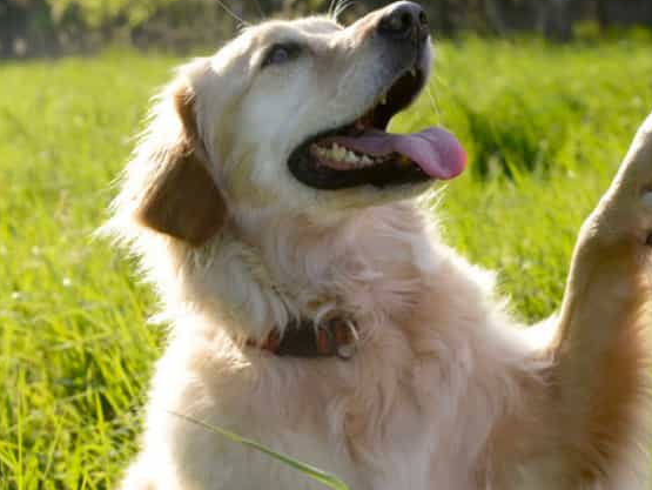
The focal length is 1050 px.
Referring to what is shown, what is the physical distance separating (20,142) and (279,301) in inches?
210

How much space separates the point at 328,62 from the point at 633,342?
970 mm

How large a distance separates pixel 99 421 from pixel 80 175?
3.32 metres

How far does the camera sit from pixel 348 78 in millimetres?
2458

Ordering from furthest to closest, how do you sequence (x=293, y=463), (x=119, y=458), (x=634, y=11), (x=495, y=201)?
(x=634, y=11), (x=495, y=201), (x=119, y=458), (x=293, y=463)

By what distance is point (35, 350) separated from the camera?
327cm

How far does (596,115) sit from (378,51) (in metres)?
4.52

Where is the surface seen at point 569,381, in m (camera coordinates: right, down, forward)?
(0.50, 0.28, 2.20)

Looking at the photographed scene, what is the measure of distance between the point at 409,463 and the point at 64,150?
16.4ft

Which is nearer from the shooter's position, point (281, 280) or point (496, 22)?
point (281, 280)

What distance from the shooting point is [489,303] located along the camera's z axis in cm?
242

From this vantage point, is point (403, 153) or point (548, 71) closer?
point (403, 153)

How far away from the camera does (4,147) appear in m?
7.07

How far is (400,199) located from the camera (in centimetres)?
229

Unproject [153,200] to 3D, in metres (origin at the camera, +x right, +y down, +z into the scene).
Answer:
(-0.40, -0.10, 2.41)

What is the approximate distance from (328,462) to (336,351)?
26cm

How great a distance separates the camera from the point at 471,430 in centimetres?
220

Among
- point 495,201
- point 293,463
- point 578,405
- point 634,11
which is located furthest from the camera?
point 634,11

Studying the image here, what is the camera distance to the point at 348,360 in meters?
2.26

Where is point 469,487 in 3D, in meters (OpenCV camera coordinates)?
(0.30, 0.50, 2.19)

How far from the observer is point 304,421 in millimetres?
2162

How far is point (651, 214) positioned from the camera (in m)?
2.08

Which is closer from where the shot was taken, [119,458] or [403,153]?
[403,153]
